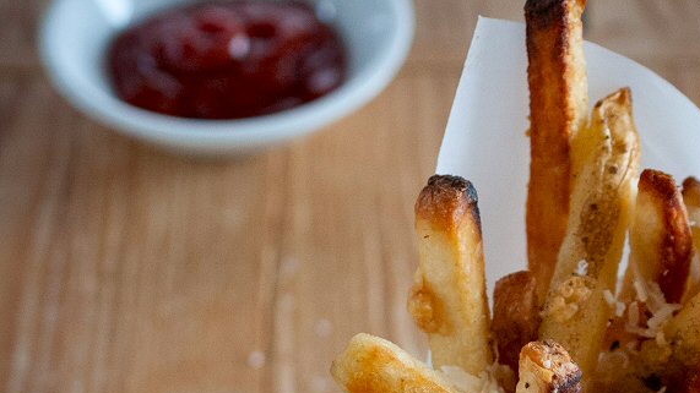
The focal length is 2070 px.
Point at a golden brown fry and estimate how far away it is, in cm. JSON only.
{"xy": [553, 114], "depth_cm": 38.7}
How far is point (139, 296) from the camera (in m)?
0.576
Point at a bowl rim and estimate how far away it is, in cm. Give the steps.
Position in the image: (240, 126)
Edges: (45, 71), (413, 20)
Size in pixels = √((413 − 45)² + (71 − 20)²) = 372 px
Physical size ≈ 10.6 cm
Distance from the camera = focal length × physical size ÷ size in pixels = 2070 × 10.6 ÷ 372 = 59.0 cm
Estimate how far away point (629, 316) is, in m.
0.393
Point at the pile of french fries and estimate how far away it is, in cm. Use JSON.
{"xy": [597, 318], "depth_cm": 38.5}
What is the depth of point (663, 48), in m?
0.645
